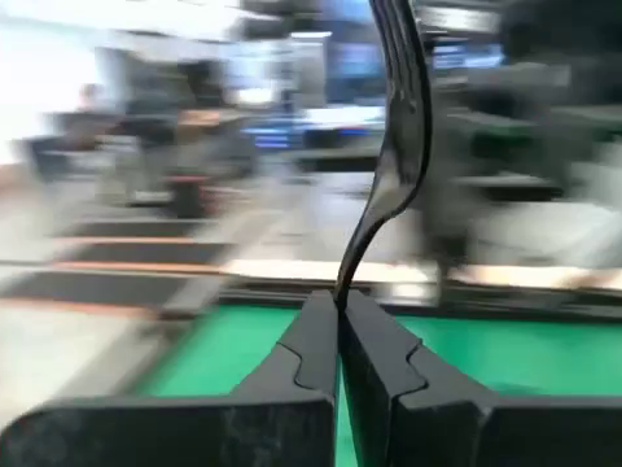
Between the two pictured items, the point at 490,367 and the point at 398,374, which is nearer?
the point at 398,374

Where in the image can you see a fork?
(397,143)

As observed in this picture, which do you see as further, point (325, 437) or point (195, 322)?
point (195, 322)

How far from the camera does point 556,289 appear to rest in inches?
23.60

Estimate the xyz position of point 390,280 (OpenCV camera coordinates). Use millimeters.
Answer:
(128, 76, 679)

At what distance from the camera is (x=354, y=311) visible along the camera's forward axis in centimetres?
8.9

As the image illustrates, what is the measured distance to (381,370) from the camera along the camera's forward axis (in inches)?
2.69

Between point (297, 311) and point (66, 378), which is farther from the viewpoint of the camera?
point (66, 378)

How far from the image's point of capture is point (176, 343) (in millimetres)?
604

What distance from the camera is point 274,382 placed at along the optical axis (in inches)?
2.40

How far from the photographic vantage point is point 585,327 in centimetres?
54.2

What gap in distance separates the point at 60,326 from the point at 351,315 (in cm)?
261.3

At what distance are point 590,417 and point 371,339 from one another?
44 millimetres

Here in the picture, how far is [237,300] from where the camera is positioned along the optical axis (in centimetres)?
69.3

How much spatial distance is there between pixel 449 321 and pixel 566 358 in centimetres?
14.8

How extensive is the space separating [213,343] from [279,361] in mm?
562

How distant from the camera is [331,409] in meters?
0.035

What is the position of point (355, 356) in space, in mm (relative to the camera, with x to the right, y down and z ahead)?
(9, 24, 84)
